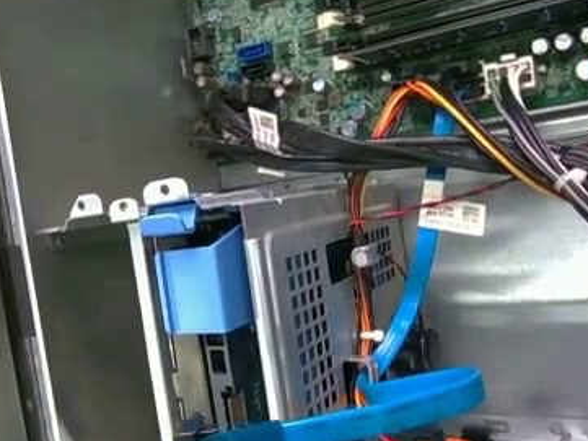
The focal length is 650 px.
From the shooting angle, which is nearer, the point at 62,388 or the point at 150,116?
the point at 62,388

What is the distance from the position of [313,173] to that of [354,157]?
0.112 feet

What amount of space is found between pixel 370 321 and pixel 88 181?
12.7 cm

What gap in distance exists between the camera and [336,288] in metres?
0.247

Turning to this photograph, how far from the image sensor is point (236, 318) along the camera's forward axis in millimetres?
196

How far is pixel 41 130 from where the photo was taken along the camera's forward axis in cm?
23.2

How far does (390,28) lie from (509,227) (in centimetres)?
10.6

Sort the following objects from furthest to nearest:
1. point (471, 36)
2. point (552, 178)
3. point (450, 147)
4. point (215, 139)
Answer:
1. point (215, 139)
2. point (471, 36)
3. point (450, 147)
4. point (552, 178)

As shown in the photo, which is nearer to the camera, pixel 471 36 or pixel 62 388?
pixel 62 388

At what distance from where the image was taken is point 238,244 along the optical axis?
0.658ft

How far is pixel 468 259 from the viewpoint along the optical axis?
316 mm

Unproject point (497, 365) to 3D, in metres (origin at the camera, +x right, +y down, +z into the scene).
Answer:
(0.097, 0.070, 0.315)

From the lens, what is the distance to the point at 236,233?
0.657 ft

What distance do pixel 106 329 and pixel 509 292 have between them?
0.184 metres

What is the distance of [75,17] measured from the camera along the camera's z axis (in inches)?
10.41

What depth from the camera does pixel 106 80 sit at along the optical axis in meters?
0.279

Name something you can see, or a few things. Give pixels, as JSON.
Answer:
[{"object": "flat blue ribbon cable", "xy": [393, 404]}]

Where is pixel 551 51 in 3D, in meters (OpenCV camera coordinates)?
(0.104, -0.069, 0.269)
